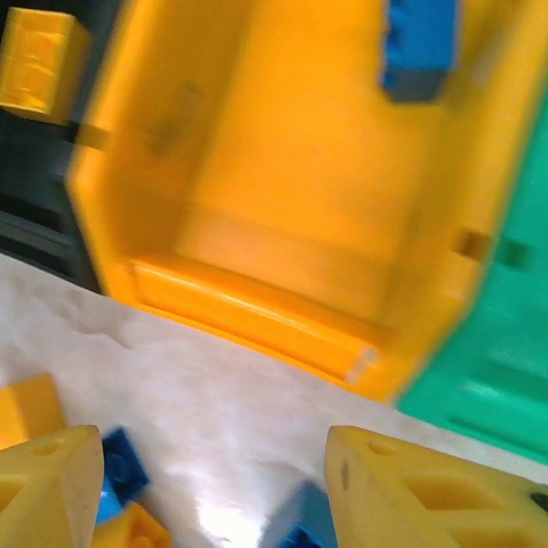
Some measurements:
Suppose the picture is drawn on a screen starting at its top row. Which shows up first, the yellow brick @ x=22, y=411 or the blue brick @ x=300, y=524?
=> The yellow brick.
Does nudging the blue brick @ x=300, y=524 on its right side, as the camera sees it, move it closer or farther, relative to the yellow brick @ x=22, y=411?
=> Closer.
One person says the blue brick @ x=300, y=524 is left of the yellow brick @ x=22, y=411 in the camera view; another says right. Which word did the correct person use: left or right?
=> Right.
